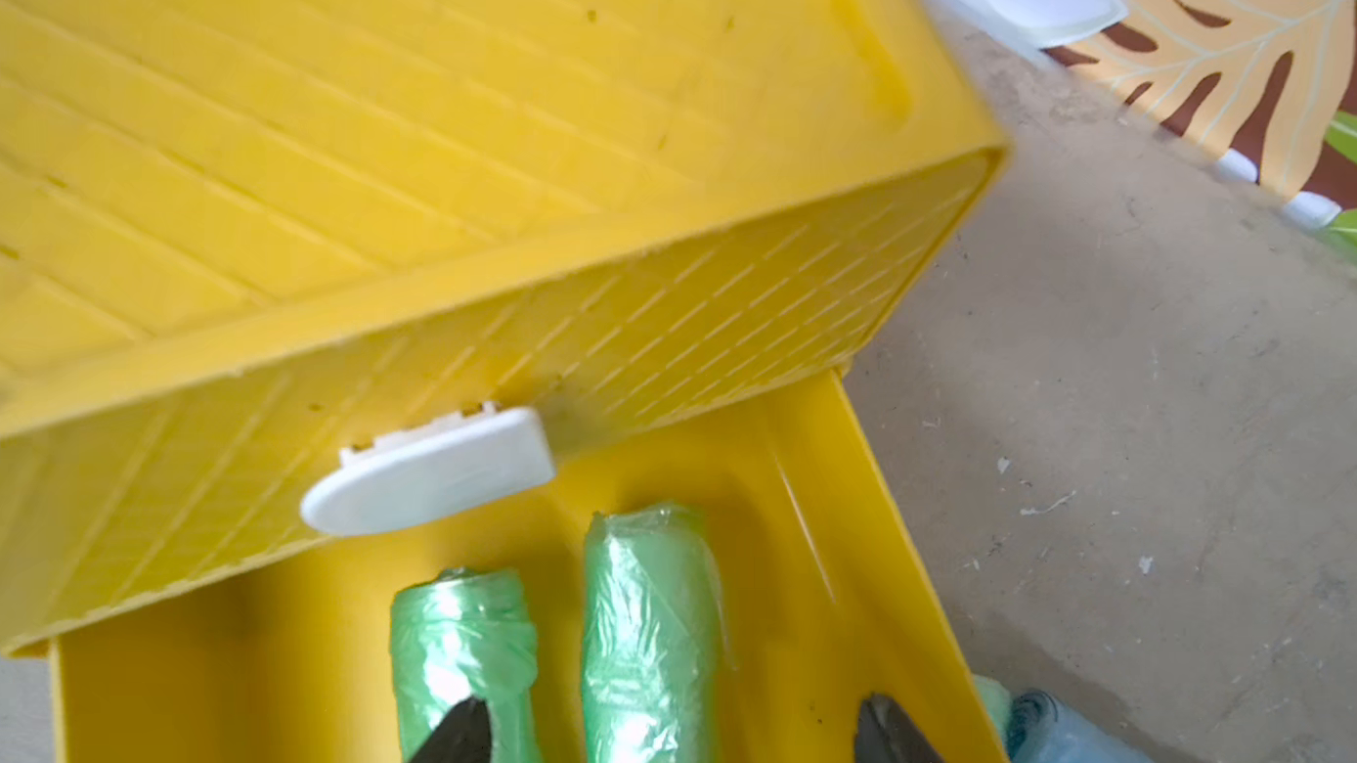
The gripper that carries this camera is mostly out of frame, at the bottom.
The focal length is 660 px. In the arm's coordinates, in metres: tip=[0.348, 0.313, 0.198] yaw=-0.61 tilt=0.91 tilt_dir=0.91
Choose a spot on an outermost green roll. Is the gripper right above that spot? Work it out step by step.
Outermost green roll: pixel (650, 624)
Spot straight below the gripper: (651, 719)
Gap right in the image ≈ -0.001 m
Gap up in the image ≈ 0.021 m
Image right, in the arm's axes = (cos(yaw), sin(yaw)) = (cos(-0.61), sin(-0.61)) = (0.820, -0.573)
Image up, in the arm's axes = (-sin(yaw), cos(yaw)) = (0.573, 0.820)
Move = gap right × image right + gap up × image up = -0.001 × (0.820, -0.573) + 0.021 × (0.573, 0.820) = (0.011, 0.018) m
Goal = tip + move = (0.348, 0.313) + (0.011, 0.018) = (0.359, 0.331) m
Length of the move = √(0.011² + 0.018²) = 0.021 m
Lined up (within 0.02 m)? 0.021 ≥ 0.02, so no
